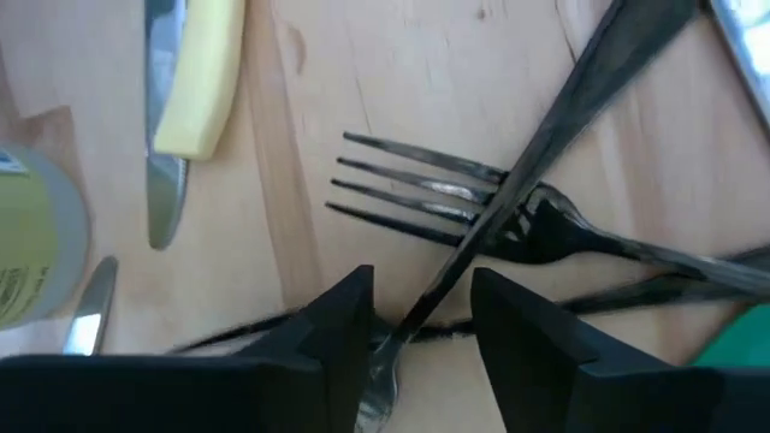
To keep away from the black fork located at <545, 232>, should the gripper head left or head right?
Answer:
left
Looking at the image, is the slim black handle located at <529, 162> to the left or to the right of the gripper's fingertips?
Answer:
right
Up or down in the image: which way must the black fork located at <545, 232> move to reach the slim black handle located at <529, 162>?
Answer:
up
